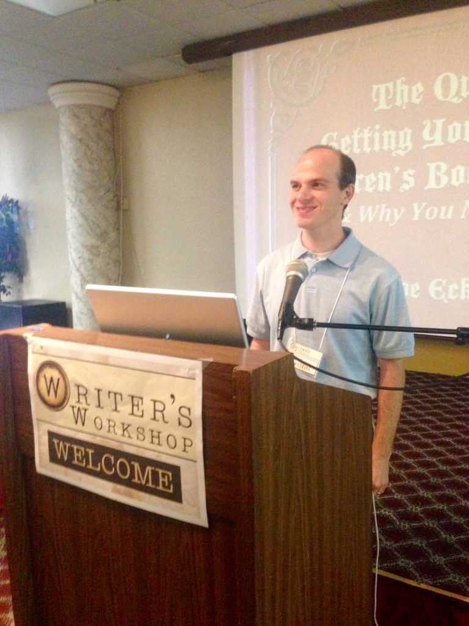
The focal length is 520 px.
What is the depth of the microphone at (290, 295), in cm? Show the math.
Edges: (300, 259), (280, 341)
Actual span across the line of sight: about 17.2 cm
Apparent span = sqrt((300 - 280)^2 + (341 - 259)^2) = 84 px
Distance from the camera = focal length * actual span / apparent span = 520 * 17.2 / 84 = 106.5 cm
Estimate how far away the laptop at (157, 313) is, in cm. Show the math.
Edges: (89, 304), (243, 321)
Actual span across the line of sight: about 28.0 cm
Apparent span = sqrt((243 - 89)^2 + (321 - 304)^2) = 155 px
Distance from the camera = focal length * actual span / apparent span = 520 * 28.0 / 155 = 93.9 cm
